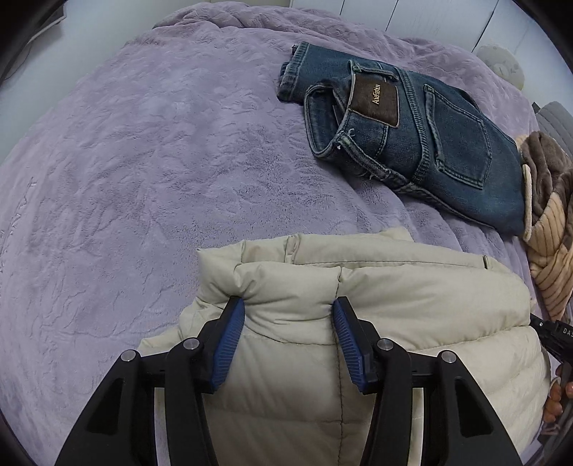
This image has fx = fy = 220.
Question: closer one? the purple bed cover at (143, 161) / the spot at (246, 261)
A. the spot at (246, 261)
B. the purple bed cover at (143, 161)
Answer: A. the spot at (246, 261)

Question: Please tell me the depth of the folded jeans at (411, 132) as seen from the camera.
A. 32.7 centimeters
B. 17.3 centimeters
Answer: B. 17.3 centimeters

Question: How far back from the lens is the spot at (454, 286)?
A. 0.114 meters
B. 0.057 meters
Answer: A. 0.114 meters

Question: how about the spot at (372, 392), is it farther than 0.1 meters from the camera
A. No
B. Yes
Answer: A. No

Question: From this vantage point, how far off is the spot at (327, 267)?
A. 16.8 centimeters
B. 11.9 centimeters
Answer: B. 11.9 centimeters

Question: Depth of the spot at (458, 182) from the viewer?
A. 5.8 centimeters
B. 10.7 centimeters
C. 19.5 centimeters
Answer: C. 19.5 centimeters

